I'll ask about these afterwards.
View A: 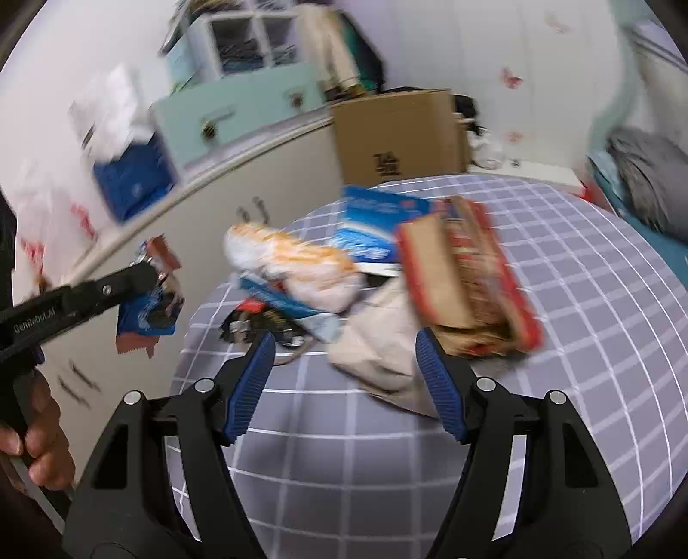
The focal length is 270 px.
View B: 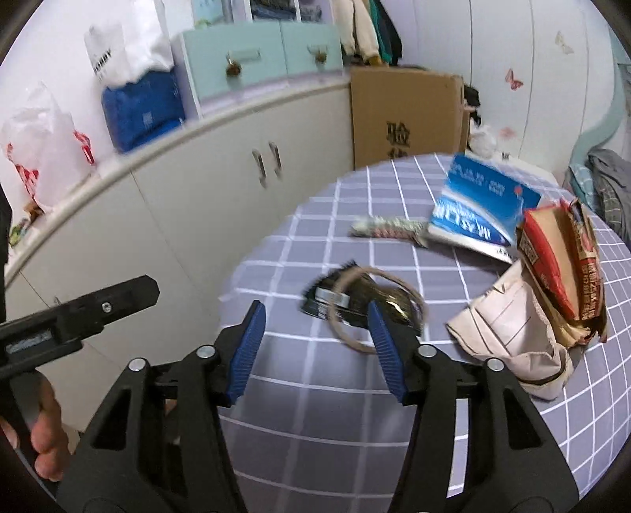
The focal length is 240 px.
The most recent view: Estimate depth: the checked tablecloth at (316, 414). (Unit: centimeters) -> 11.4 cm
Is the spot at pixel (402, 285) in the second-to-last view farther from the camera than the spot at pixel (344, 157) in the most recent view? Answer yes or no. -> no
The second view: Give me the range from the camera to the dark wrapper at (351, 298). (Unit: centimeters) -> 15.6 cm
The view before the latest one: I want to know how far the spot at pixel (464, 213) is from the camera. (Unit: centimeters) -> 15.9 cm
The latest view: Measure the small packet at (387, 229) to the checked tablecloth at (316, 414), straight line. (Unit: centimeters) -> 16.0 cm
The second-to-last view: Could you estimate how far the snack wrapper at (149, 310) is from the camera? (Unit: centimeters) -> 13.6 cm
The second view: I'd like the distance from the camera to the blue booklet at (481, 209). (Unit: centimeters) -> 18.4 cm
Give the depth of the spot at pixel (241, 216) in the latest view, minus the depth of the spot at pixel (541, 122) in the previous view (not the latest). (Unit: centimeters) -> -28.1 cm
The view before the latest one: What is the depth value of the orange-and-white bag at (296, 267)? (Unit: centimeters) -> 21.2 cm
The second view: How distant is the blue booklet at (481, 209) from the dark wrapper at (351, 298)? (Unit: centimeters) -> 14.7 cm
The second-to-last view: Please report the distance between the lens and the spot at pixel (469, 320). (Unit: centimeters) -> 14.1 cm
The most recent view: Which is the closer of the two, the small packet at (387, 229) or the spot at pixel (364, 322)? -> the spot at pixel (364, 322)
